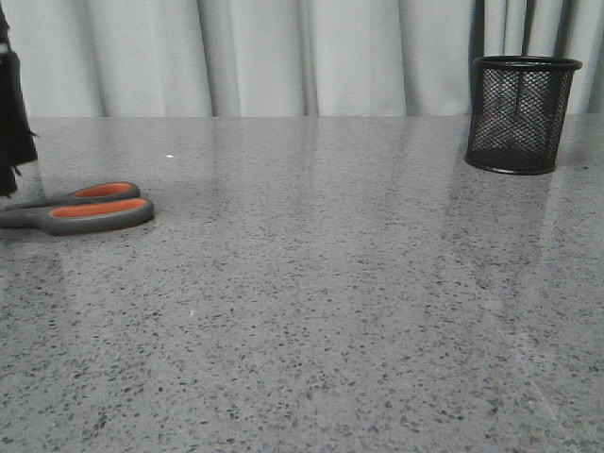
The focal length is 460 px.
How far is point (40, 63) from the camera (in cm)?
64.1
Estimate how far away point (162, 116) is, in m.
0.707
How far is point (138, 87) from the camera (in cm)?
69.7
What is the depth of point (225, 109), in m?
0.716
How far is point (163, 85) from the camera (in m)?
0.694
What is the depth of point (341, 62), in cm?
65.0
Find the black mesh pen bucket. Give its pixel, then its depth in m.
(520, 131), 0.410 m
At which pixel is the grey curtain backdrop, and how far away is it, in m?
(161, 58), 0.639 m
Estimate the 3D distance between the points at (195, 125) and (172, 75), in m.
0.074
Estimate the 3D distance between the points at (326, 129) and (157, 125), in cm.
26.1
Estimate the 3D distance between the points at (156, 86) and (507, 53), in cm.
51.1
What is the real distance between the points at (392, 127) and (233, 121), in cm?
24.1
